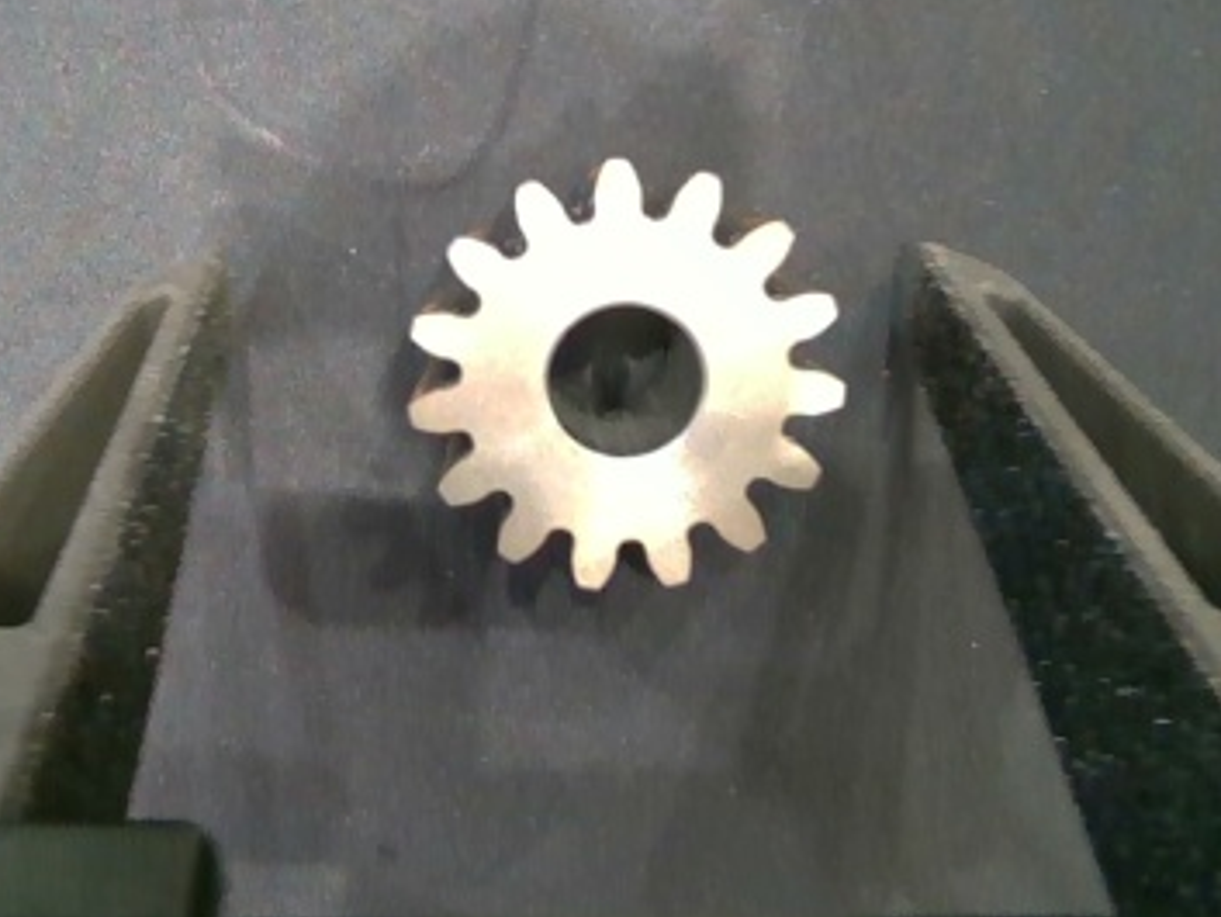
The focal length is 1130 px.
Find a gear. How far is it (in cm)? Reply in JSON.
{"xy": [624, 396], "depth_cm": 13.0}
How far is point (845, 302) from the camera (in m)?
0.13
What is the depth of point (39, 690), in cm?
7.1
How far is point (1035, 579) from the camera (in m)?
0.09
